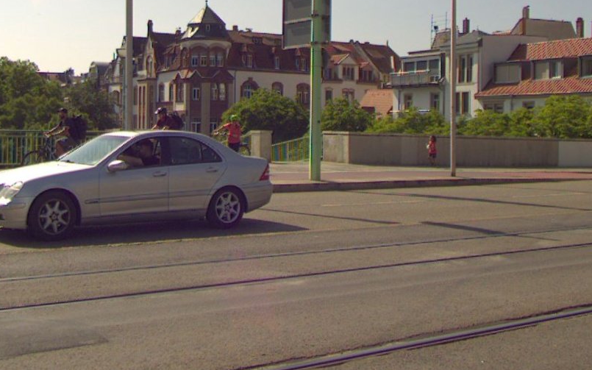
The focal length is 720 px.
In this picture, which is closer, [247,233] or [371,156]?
[247,233]

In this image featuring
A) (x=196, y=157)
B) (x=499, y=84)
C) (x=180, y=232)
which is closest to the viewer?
(x=180, y=232)

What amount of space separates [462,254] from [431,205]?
5.75 metres

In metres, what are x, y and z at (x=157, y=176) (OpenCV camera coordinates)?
(-1.92, -0.10, 9.86)

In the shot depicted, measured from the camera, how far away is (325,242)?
29.4 ft

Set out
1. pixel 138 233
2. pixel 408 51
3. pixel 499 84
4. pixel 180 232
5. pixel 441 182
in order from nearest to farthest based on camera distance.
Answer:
pixel 180 232, pixel 138 233, pixel 441 182, pixel 499 84, pixel 408 51

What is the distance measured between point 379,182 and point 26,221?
1180 cm

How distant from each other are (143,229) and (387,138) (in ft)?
61.7

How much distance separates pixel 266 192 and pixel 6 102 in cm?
5866

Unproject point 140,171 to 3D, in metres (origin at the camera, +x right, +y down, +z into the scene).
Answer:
(-2.14, -0.16, 9.77)

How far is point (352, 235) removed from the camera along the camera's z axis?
946 cm

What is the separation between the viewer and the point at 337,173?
66.1 ft

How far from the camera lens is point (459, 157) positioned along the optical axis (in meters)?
29.9

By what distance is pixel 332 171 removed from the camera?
2070 cm

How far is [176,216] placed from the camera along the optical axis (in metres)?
11.2

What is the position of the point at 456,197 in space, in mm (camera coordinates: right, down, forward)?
(3253, 213, 15987)

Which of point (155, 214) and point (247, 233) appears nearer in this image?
point (247, 233)

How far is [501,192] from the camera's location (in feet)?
58.3

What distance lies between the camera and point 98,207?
934cm

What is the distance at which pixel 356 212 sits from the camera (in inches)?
492

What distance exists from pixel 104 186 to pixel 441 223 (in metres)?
4.76

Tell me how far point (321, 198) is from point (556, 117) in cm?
2866
